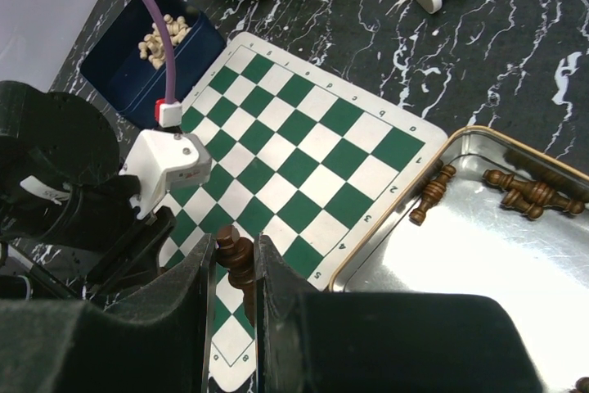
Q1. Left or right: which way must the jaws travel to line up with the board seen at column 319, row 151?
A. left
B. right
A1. B

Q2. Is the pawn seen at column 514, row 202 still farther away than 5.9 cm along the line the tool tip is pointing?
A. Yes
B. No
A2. A

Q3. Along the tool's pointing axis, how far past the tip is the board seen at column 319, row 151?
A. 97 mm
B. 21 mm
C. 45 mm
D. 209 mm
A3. D

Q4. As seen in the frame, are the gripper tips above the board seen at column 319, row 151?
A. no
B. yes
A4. A

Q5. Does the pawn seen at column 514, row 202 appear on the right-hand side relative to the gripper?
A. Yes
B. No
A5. A

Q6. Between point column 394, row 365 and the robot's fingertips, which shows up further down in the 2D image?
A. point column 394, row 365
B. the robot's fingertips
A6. A

